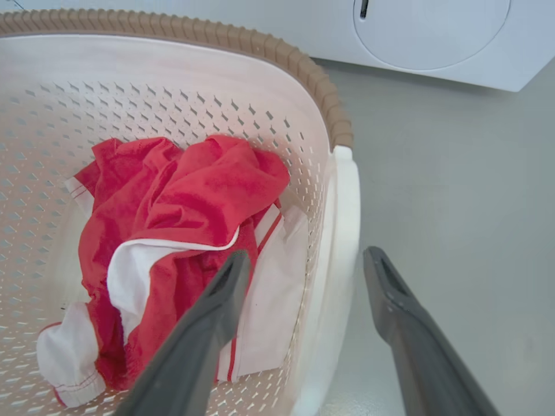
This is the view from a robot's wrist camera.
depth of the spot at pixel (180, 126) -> 227 millimeters
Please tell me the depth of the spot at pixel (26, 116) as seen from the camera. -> 222 millimeters
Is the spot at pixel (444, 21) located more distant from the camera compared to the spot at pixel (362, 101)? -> nope
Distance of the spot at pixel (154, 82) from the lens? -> 193 millimeters
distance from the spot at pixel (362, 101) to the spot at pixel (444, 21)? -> 103 millimeters
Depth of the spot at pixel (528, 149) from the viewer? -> 247 millimeters
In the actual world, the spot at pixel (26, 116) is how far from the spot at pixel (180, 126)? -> 113 millimeters
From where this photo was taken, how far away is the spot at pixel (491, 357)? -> 225 millimeters
